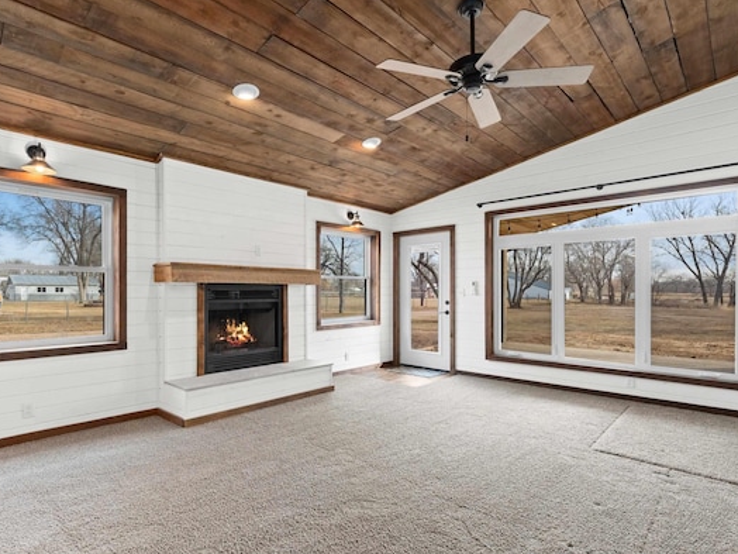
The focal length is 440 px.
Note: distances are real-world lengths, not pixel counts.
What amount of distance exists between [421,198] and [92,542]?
5.47 m

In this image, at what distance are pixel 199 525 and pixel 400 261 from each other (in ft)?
16.8

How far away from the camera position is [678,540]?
2265mm

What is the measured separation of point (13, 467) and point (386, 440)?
2698 millimetres

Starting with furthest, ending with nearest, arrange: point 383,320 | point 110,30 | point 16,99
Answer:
point 383,320 → point 16,99 → point 110,30

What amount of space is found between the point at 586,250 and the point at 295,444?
3.99m

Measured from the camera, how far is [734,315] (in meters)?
4.48

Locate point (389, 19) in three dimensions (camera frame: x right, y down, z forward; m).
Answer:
(0.12, -1.64, 2.86)

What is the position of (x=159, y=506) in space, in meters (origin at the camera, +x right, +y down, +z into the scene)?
(-1.19, 1.31, 2.42)

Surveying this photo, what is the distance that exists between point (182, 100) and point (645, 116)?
14.9 feet

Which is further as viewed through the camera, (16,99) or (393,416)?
(393,416)

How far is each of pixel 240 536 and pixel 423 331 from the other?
15.7 ft

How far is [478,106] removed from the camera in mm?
3037

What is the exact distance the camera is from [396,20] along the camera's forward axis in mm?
2880

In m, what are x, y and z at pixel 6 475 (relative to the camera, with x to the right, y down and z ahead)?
(-2.42, 1.32, 2.77)

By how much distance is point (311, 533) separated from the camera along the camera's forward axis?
87.2 inches

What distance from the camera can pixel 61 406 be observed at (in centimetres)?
357

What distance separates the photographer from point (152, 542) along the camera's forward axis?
6.86 feet

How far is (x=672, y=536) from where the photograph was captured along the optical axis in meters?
2.30

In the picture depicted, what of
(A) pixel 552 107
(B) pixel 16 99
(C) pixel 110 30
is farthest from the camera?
(A) pixel 552 107

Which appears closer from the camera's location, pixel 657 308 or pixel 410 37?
pixel 410 37

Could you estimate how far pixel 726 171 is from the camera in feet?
14.5

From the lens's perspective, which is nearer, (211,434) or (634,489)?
(634,489)
